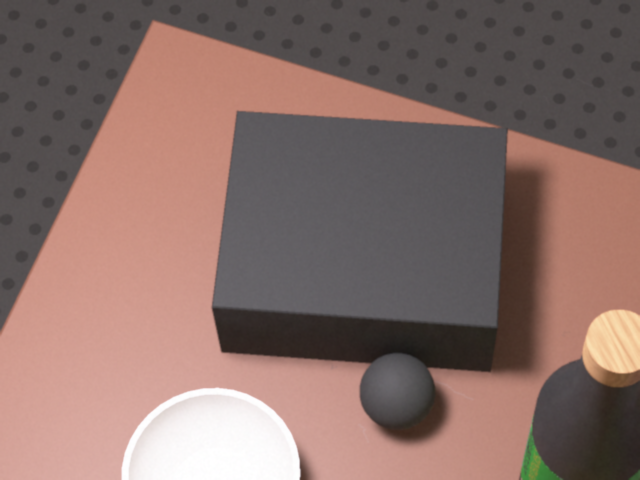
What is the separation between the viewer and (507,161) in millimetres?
1074

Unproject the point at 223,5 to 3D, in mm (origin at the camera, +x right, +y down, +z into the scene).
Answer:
(-101, -246, 1850)

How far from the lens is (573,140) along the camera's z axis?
1.767 metres

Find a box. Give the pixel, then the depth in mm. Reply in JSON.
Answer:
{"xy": [361, 240], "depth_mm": 980}

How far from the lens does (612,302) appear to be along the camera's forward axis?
1032 mm

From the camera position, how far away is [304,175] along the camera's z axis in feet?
3.277

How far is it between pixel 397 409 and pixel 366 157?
145 mm

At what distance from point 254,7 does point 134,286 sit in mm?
848

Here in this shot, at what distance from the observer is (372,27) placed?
183.3 centimetres

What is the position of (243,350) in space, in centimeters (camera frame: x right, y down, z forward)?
(-4.4, 6.4, 101.8)

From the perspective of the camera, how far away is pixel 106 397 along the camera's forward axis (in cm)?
101.5

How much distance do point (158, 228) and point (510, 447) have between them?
0.815 feet

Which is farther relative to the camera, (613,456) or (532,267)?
(532,267)

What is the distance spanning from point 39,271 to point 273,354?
0.152 m

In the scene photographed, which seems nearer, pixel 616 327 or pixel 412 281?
pixel 616 327

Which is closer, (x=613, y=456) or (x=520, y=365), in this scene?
(x=613, y=456)

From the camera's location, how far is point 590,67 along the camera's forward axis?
5.917 feet

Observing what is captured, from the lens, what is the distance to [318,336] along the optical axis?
3.245ft
